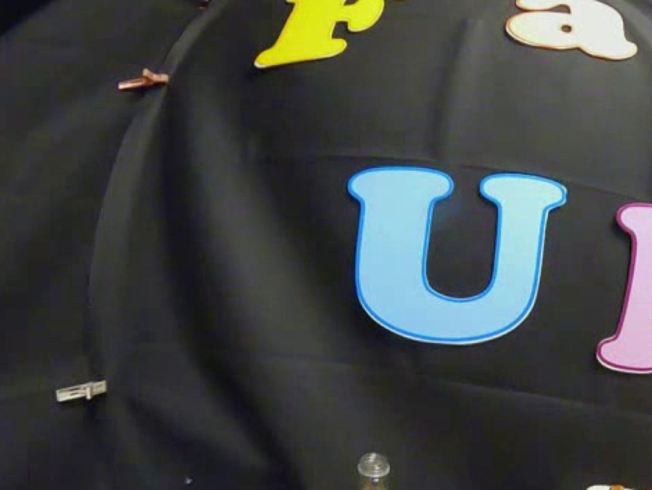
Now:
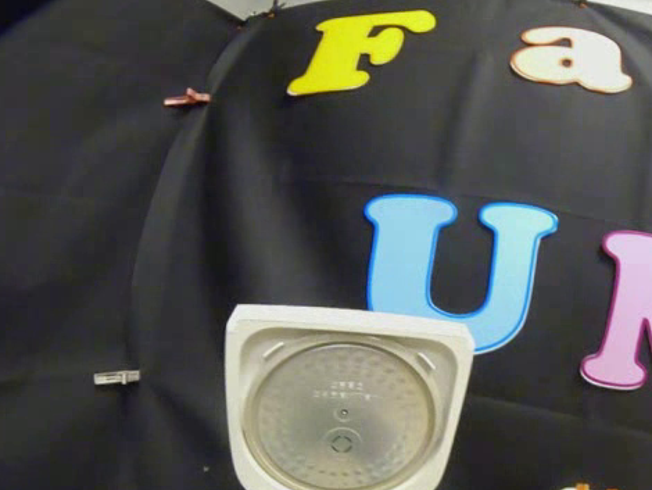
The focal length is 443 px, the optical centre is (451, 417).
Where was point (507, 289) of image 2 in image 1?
[513, 269]
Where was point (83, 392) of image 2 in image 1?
[48, 410]
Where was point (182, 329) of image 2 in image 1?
[148, 331]
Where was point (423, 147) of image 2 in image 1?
[412, 116]
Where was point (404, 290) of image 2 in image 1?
[397, 274]
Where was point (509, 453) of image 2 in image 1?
[521, 445]
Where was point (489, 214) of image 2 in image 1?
[490, 186]
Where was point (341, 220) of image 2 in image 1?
[322, 198]
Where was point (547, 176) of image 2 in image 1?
[552, 146]
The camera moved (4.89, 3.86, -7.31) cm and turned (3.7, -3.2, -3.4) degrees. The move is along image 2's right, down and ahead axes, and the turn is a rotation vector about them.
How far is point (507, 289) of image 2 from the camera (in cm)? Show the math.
In image 1: (513, 269)
Lens distortion: too large to triangulate
Depth ≈ 71.0 cm
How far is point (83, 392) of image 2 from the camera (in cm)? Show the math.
In image 1: (48, 410)
Lens distortion: too large to triangulate
Depth ≈ 65.2 cm
